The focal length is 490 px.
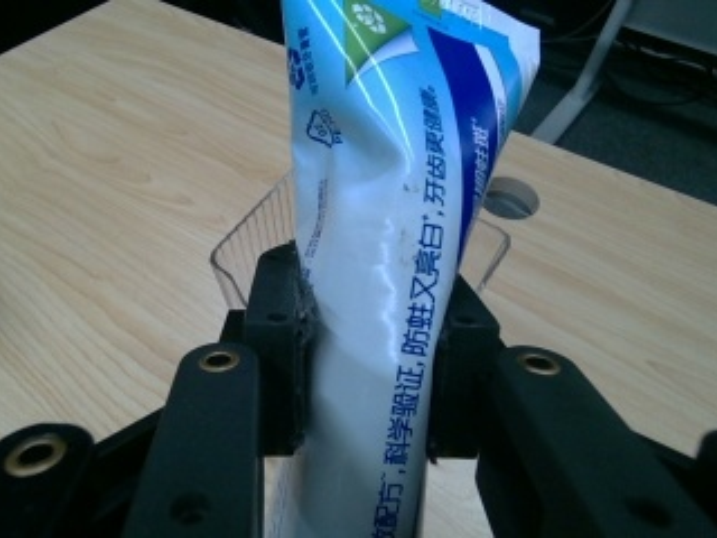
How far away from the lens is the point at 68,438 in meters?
0.058

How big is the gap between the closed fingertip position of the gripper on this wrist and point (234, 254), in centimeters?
13.3

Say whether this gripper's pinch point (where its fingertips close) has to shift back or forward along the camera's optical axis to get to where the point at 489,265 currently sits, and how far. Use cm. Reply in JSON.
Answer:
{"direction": "forward", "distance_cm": 10.9}

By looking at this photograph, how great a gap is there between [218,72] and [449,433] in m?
0.502

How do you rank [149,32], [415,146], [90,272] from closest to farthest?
[415,146], [90,272], [149,32]

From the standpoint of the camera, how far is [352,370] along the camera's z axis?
0.080m

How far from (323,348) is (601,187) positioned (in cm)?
40.3

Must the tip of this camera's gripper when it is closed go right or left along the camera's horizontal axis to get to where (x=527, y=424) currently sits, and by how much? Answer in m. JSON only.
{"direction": "right", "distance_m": 0.024}

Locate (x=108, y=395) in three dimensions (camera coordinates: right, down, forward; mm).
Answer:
(-153, 78, 284)

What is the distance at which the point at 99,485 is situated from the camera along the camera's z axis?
0.194ft

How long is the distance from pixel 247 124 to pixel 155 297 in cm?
19.9

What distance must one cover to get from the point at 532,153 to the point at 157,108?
35.0cm

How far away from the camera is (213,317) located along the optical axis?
0.321m

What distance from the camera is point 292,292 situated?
0.086 metres

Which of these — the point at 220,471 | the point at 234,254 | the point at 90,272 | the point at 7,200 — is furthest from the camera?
the point at 7,200

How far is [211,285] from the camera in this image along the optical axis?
33.6 cm

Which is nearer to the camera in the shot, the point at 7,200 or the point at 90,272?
the point at 90,272

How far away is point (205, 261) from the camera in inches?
13.75

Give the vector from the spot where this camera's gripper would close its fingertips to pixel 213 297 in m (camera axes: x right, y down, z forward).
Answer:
(-0.098, 0.013, 0.218)

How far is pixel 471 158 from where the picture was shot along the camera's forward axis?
80mm

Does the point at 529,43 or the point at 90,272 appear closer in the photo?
the point at 529,43

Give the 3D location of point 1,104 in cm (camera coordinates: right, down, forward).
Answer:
(-35.6, -16.5, 45.0)

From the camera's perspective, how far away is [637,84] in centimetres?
167.0

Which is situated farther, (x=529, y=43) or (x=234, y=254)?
(x=234, y=254)

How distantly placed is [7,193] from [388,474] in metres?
0.433

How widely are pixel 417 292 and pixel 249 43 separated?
1.769 ft

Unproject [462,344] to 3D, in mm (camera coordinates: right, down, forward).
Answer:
(16, 12, 79)
